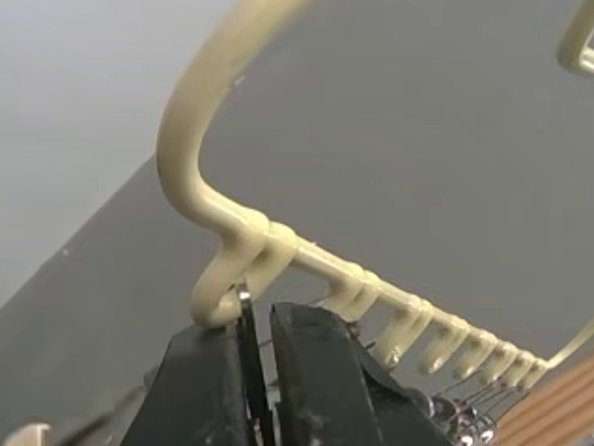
the point at (210, 103) observed depth ... 3 inches
direct distance the point at (212, 392)–the point at (249, 249) ... 1 inch
measured depth of the point at (355, 359) ... 3 inches
measured depth of the point at (212, 392) ... 3 inches
depth reading for the point at (249, 249) ... 4 inches
